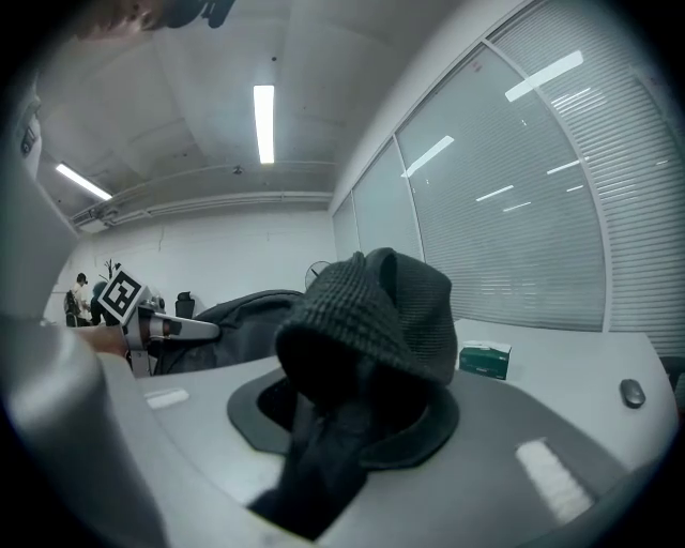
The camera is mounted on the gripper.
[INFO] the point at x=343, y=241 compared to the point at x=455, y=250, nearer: The point at x=455, y=250.
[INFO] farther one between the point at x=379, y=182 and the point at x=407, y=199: The point at x=379, y=182.
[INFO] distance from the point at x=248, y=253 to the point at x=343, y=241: 1.8 m.
